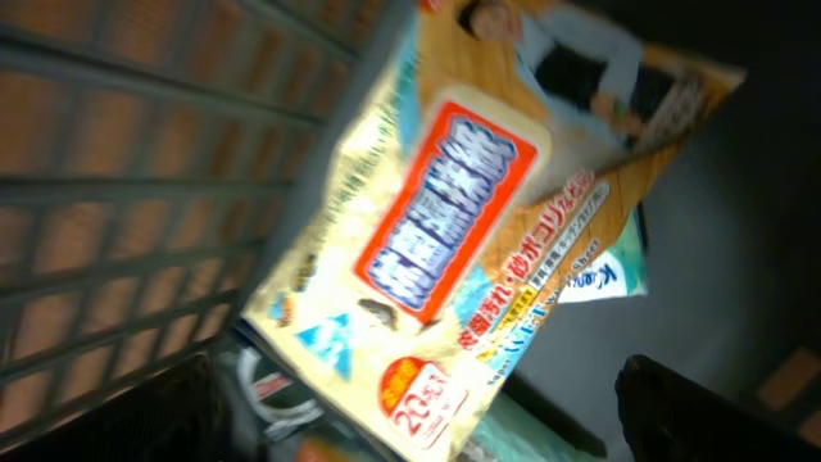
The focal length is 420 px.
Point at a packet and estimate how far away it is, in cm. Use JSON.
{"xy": [403, 302], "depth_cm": 17.5}
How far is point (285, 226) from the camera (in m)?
0.226
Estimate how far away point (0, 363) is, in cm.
13.1
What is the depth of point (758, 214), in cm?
17.8
